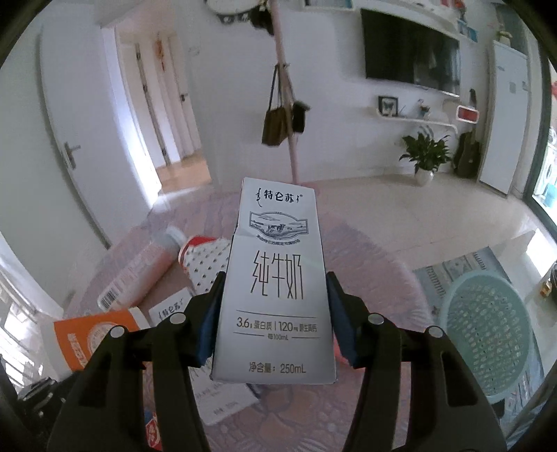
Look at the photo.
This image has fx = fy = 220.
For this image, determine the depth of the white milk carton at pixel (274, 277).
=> About 11 centimetres.
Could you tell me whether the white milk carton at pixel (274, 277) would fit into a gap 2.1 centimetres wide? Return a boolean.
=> False
